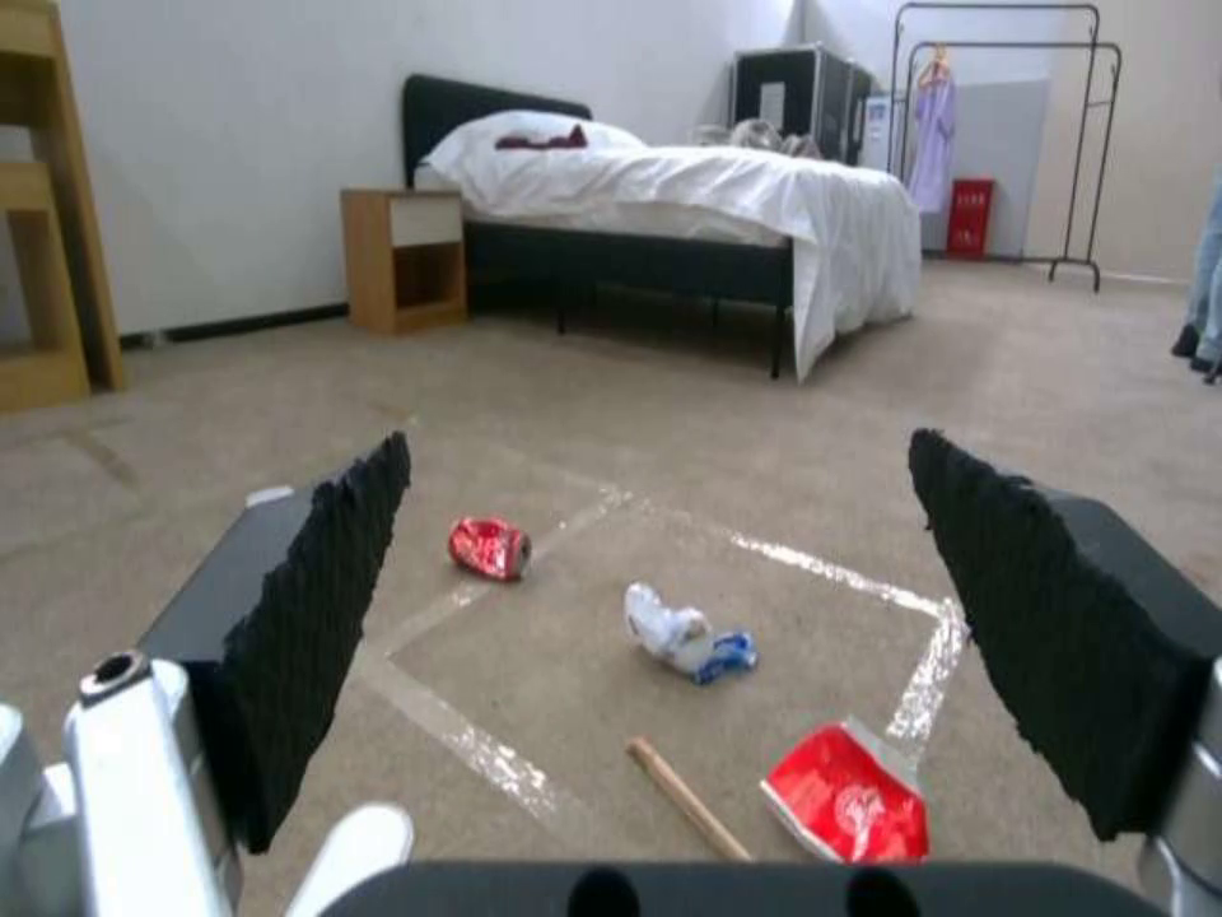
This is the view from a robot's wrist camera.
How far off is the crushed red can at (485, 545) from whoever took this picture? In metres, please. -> about 1.035 m
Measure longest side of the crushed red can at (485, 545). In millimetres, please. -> about 140 mm
